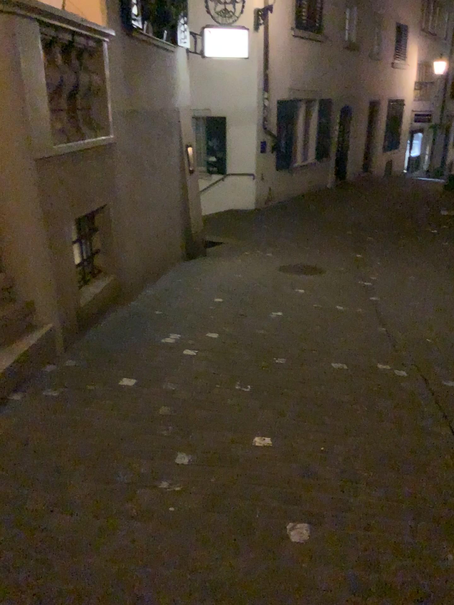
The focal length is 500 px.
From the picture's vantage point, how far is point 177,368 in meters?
3.49

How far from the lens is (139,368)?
345cm

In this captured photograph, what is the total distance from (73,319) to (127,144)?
1987 mm

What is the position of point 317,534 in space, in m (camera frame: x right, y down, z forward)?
(0.36, 0.94, 1.97)

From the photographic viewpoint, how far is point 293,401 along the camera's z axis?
3.10m

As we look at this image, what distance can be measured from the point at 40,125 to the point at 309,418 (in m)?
2.49

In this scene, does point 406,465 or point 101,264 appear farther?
point 101,264

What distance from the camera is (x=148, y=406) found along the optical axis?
2939mm

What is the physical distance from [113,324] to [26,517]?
247 cm

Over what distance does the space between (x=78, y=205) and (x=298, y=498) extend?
9.21 feet

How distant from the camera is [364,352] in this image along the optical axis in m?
3.99

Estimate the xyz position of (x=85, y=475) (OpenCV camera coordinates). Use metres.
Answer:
(-0.64, 0.81, 2.27)

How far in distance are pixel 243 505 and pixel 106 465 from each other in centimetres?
68

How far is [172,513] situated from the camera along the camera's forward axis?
2.05 meters

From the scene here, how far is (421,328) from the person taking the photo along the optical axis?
4.59 m

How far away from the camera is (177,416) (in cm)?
285

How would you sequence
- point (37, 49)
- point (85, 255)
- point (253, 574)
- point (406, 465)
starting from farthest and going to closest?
point (85, 255) > point (37, 49) > point (406, 465) > point (253, 574)

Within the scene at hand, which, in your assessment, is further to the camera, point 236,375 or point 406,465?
point 236,375

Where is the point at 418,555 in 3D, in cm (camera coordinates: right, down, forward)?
(73, 98, 190)

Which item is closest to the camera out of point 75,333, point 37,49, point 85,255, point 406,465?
point 406,465

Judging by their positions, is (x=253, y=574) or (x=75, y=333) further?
(x=75, y=333)

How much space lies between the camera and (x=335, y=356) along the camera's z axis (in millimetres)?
3871

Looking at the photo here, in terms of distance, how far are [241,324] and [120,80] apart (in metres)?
2.55
